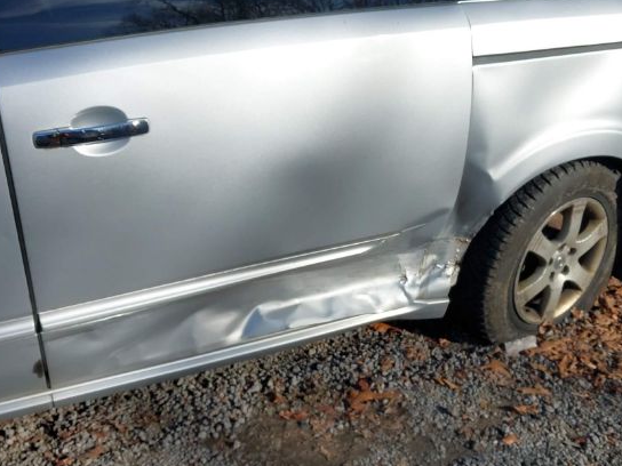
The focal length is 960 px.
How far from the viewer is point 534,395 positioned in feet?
10.7

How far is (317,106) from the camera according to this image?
2.78m

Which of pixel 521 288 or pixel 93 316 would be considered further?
pixel 521 288

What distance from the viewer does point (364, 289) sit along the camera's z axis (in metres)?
3.13

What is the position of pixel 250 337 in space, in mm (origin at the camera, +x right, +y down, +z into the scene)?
(-184, 323, 2976)

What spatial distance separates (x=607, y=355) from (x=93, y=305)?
190 centimetres

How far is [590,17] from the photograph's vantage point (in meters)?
3.18

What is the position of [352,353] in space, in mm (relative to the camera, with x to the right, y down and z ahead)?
(154, 444, 3524)

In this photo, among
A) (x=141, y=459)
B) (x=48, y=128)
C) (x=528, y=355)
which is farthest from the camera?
(x=528, y=355)

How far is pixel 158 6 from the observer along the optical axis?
8.83 feet

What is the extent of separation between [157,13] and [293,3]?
0.40 meters

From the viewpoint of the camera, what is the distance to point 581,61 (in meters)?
3.17

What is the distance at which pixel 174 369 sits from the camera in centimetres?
289

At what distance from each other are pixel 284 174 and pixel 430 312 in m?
0.84

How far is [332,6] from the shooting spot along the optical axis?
287 centimetres

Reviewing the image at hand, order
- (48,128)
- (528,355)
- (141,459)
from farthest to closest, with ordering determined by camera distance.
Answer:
(528,355) > (141,459) > (48,128)

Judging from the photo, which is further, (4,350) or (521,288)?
(521,288)

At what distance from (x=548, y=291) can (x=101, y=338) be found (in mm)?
1664

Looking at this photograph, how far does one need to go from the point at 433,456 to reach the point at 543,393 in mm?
551

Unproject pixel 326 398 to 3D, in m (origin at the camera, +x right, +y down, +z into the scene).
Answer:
(0.05, 0.56, 3.26)

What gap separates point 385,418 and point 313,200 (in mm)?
791

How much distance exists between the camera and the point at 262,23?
2772 mm
